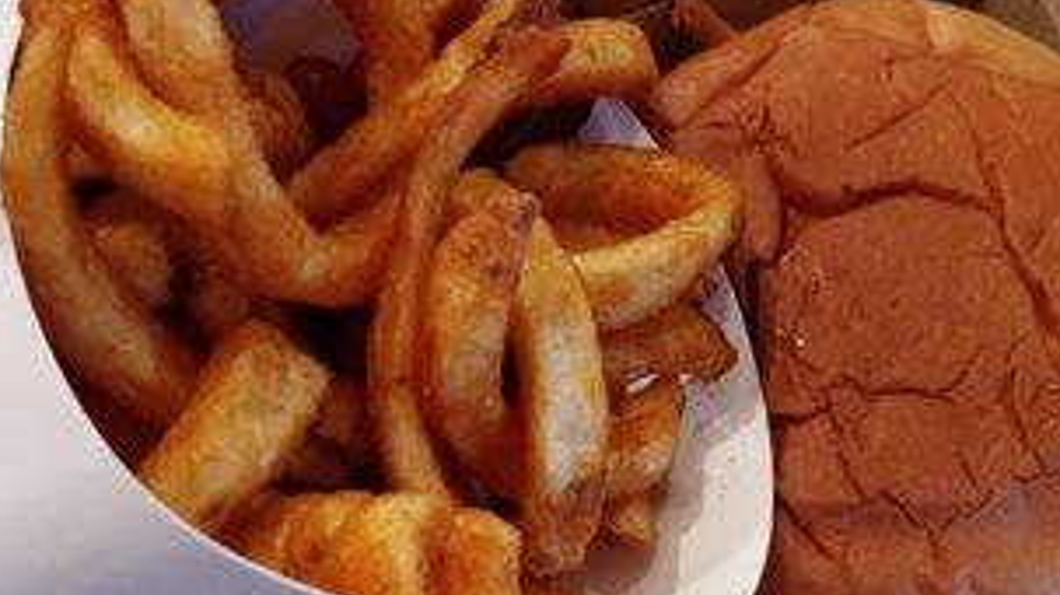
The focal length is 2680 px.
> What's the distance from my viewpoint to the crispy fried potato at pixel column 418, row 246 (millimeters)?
~300 millimeters
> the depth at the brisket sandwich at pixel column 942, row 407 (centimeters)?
~34.9 centimeters
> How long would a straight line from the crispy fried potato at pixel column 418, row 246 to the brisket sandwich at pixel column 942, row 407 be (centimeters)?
~8.4 centimeters
